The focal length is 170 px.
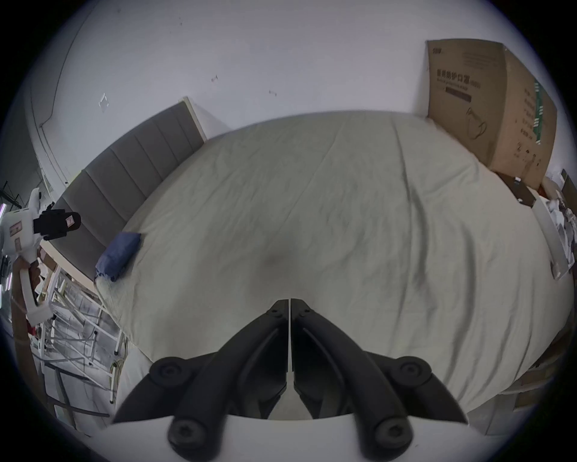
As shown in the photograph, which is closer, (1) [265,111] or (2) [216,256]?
(2) [216,256]

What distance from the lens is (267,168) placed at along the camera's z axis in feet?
1.518

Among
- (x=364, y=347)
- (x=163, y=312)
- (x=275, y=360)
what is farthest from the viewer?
(x=163, y=312)

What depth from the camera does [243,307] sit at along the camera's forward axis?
22.7 cm

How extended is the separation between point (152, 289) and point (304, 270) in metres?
0.331

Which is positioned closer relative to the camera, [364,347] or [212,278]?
[364,347]

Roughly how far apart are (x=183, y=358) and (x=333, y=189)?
0.415 metres

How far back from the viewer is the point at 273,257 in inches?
10.63

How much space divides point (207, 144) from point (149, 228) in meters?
0.726

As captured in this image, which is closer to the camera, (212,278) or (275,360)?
(275,360)

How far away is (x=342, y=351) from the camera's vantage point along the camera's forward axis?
0.181 ft

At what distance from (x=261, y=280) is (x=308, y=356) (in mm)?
186

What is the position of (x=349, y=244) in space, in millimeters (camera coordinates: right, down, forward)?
(93, 21, 251)

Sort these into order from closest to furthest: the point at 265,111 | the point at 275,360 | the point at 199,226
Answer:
the point at 275,360 → the point at 199,226 → the point at 265,111

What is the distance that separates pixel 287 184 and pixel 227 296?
0.271 m

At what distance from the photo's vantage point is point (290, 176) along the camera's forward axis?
1.335ft

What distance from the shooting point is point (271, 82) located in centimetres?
71.8

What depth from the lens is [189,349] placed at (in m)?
0.195

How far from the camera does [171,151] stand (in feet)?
2.529

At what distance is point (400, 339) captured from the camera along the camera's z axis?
15.0 centimetres

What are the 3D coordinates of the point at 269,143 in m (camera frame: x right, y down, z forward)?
(-0.074, -0.337, 0.597)

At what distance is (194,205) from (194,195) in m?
0.063

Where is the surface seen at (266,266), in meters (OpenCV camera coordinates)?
(-0.035, 0.056, 0.263)
